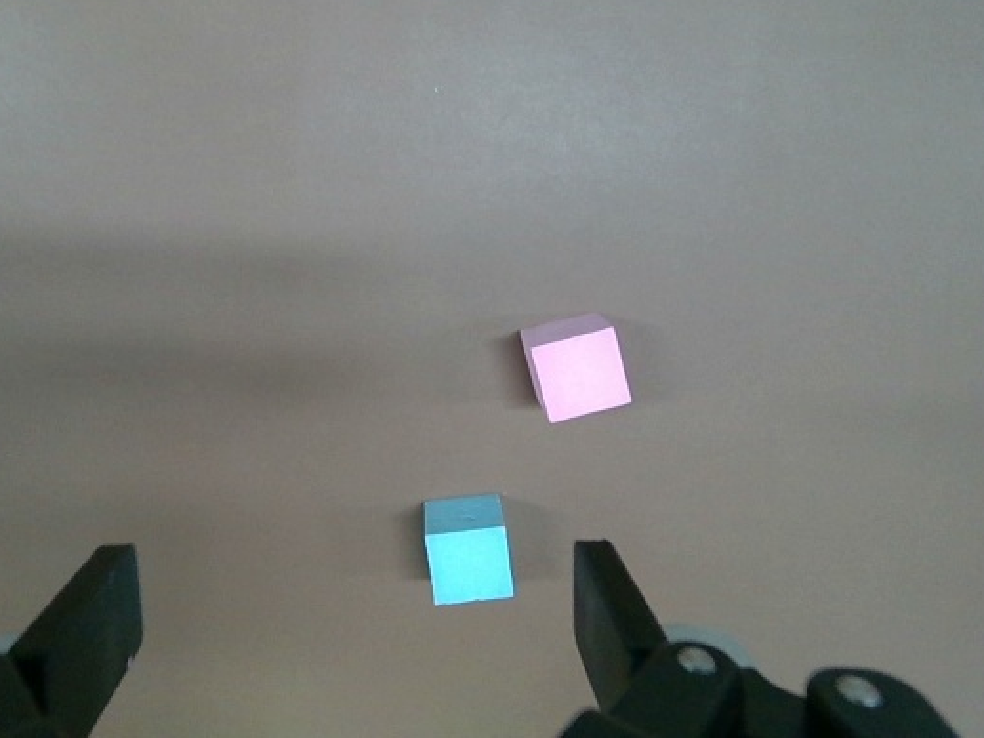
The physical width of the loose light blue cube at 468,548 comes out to 7 cm.
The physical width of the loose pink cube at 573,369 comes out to 7 cm.
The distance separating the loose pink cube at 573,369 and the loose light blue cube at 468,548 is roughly 16 cm.
